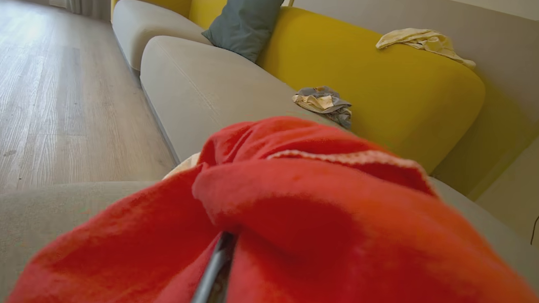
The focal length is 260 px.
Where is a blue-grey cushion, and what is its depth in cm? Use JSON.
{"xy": [240, 29], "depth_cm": 126.5}
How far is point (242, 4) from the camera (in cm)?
125.6
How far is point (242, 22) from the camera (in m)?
1.26
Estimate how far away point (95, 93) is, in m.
1.23
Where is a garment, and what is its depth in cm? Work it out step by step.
Location: (317, 99)
Opposite edges: (300, 90), (351, 114)
Size in pixels = sqrt((351 - 300)^2 + (114 - 90)^2) = 56 px
True size: about 17.8 cm
Distance = focal length * true size / size in pixels = 260 * 17.8 / 56 = 82.6 cm
